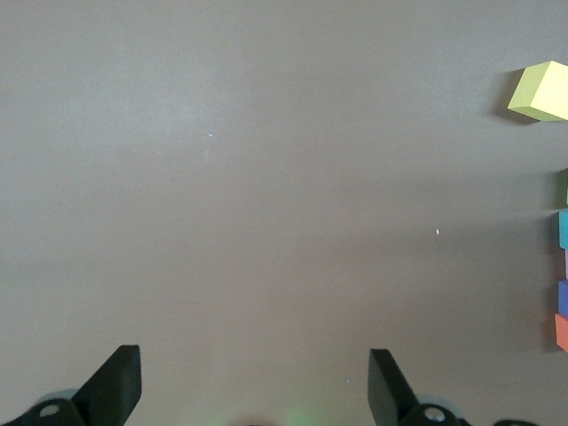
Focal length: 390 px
Estimate the camera's range to the spot at pixel (385, 282).
Answer: 66.2 centimetres.
Which of the spot at pixel (186, 326) and the spot at pixel (290, 52) is at the front, depth-wise?
Answer: The spot at pixel (290, 52).
what depth is the spot at pixel (39, 315) at
Answer: 68.5 centimetres.
If you measured straight from the spot at pixel (492, 256) to the spot at pixel (290, 52) with a ruler, what would you get?
Answer: 46.9 centimetres.
In this picture, how far from the camera is the spot at pixel (8, 145)?
Answer: 62.5 centimetres.
If you measured straight from the spot at pixel (369, 111) to the spot at pixel (8, 145) with a ruler, what would you get?
Answer: 58.3 centimetres.
